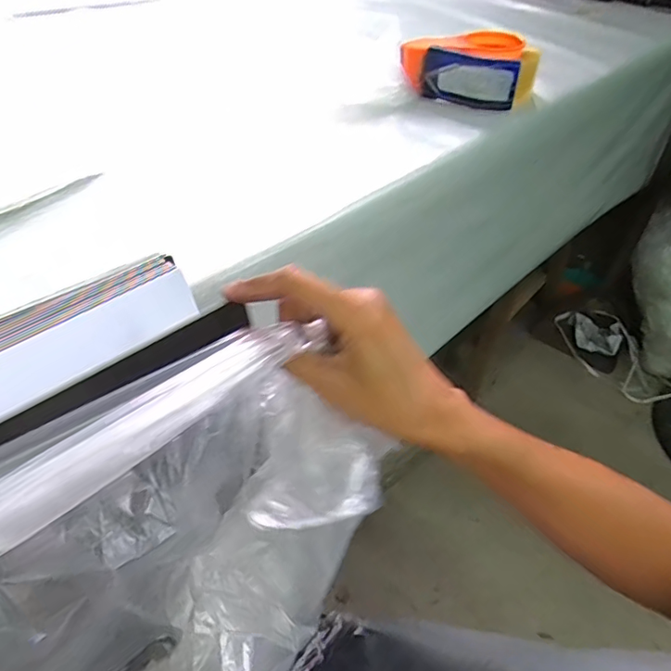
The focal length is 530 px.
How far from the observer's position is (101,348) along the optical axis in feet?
1.10

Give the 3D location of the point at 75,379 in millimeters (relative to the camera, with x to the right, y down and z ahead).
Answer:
(-162, 27, 328)

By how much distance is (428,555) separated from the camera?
1.02m

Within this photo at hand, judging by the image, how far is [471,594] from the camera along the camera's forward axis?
100.0cm

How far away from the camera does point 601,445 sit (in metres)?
1.37

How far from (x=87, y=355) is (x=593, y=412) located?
138.7 cm

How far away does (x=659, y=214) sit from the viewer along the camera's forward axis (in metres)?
1.38

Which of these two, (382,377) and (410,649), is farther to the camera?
(410,649)

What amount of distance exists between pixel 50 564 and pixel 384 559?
3.039 ft

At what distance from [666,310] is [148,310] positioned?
1.45m

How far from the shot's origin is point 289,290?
27.6cm

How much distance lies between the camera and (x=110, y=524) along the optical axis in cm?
22.7

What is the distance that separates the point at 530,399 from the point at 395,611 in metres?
0.67

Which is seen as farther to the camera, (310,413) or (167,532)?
(310,413)

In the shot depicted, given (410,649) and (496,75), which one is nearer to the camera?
(410,649)

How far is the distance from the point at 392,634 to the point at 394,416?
219 mm

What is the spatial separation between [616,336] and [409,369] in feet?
4.73

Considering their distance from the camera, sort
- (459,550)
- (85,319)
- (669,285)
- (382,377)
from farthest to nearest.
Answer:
(669,285) → (459,550) → (85,319) → (382,377)

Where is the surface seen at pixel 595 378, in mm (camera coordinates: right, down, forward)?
(735, 122, 1487)

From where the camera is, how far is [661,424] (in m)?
1.38

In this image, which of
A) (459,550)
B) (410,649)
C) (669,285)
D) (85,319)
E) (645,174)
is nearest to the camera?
(85,319)

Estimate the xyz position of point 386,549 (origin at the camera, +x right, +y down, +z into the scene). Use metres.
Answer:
(0.100, 0.423, 1.042)

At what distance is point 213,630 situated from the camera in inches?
10.22
